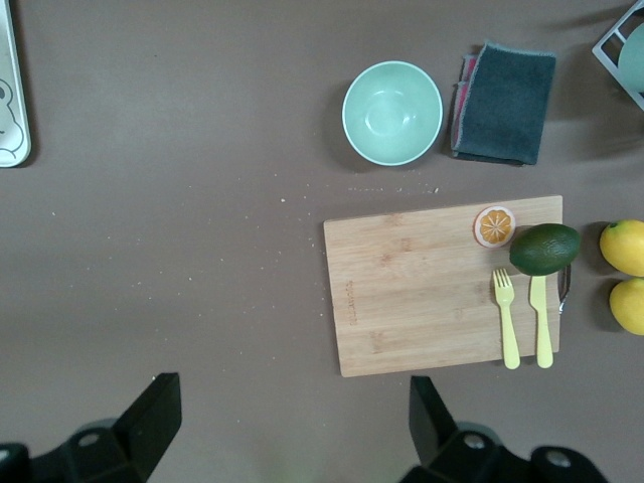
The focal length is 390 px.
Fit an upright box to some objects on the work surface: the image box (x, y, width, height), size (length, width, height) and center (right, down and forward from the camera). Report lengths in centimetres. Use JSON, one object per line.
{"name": "dark green cloth", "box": [452, 43, 103, 122], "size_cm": [14.3, 11.2, 2.4], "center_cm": [23.4, -17.4, 50.1]}
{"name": "mint green bowl", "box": [342, 61, 101, 105], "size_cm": [12.0, 11.6, 4.8], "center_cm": [8.5, -15.8, 49.2]}

